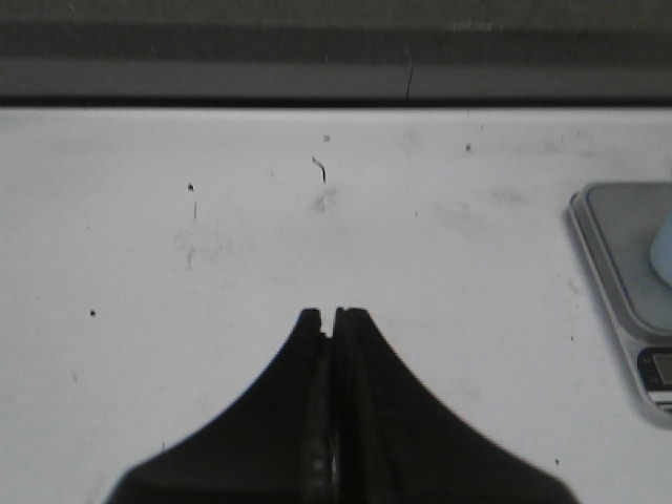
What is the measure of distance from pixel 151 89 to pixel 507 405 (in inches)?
17.83

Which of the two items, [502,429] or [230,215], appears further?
[230,215]

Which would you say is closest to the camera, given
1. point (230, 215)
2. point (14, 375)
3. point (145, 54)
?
point (14, 375)

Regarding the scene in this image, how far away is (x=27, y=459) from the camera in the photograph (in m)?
0.33

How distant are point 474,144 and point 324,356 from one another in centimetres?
46.8

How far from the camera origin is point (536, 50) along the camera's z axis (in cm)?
51.1

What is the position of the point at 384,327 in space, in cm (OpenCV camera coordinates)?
(3.8, 7.7, 40.3)

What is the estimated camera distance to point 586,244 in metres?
0.43

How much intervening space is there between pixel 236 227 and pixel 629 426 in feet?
1.11

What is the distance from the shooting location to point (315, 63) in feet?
1.71

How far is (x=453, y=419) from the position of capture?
7.4cm

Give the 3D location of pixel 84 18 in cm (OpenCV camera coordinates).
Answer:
(-23.5, -19.6, 48.4)

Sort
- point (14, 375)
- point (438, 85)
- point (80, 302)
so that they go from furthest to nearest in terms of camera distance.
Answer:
point (438, 85) → point (80, 302) → point (14, 375)

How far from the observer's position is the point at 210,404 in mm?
360

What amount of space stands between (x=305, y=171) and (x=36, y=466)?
1.040ft

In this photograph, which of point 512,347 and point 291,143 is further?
point 291,143

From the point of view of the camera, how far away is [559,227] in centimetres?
47.1

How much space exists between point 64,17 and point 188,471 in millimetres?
536

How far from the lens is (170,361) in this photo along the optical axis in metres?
0.38

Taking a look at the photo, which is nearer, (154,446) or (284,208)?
(154,446)

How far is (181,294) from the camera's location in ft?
1.36

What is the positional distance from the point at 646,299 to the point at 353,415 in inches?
14.53

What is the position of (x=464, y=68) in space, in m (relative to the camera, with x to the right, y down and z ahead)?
(0.131, -0.164, 0.529)
